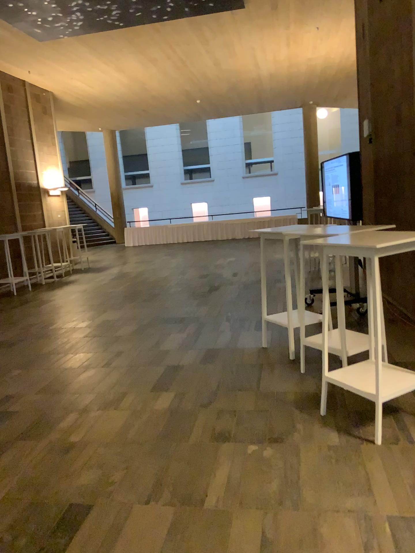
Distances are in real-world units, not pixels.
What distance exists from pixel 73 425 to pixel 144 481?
0.95 metres

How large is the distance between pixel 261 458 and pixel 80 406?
1581mm

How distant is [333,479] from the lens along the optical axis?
7.76 ft

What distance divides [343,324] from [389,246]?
101 centimetres

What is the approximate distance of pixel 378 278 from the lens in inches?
115

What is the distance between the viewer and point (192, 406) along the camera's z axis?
3383 millimetres

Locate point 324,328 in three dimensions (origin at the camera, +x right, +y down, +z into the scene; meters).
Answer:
(0.90, 0.44, 3.50)

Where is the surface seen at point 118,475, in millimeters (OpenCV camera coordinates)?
(-491, 1149, 2572)

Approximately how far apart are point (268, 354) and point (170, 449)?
178cm

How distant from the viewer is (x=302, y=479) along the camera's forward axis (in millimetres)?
2389

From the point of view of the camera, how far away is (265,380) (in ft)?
12.3

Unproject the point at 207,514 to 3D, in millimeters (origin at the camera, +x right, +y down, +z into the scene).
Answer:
(5, 1168, 2199)

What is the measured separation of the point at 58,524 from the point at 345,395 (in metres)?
2.11

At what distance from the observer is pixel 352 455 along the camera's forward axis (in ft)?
8.43

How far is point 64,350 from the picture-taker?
495cm

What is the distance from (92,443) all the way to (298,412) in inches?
54.4

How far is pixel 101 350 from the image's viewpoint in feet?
16.0

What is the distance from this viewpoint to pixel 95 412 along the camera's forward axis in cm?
341
